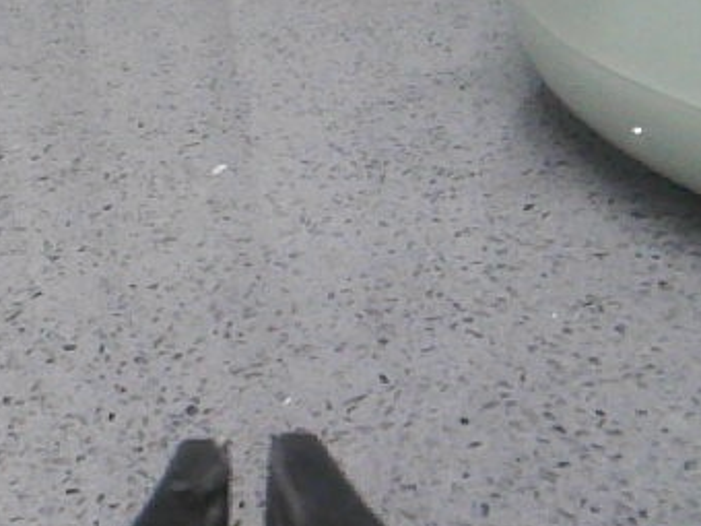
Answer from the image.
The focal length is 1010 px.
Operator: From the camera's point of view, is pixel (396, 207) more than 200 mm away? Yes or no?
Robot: Yes.
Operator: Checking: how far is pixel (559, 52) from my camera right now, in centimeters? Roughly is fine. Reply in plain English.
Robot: Along the camera's viewing axis, pixel (559, 52) is 22 cm out.
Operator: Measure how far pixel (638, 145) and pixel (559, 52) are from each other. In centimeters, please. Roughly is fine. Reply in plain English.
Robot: The real-world distance between pixel (638, 145) and pixel (559, 52) is approximately 3 cm.
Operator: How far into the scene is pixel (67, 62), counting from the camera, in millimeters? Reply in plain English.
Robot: Relative to the camera, pixel (67, 62) sits at a depth of 333 mm.
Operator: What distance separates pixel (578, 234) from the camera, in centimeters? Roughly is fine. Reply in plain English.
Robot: Pixel (578, 234) appears at a camera distance of 24 cm.
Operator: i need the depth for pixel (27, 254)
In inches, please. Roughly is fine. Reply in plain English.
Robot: The distance from the camera to pixel (27, 254) is 9 in.
